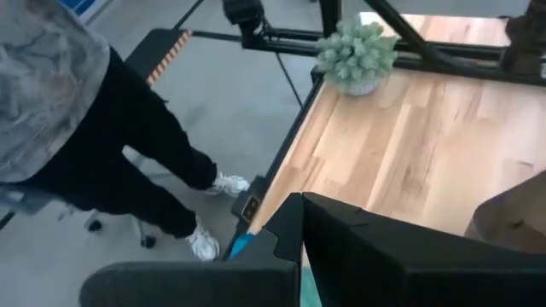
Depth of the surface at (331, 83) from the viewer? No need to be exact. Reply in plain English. Its depth is about 22 inches.
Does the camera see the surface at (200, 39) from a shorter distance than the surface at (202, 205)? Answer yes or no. no
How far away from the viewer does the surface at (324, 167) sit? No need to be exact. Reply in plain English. The camera is 21 inches from the surface at (324, 167).
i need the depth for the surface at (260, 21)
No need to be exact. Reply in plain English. I'd estimate 29 inches.
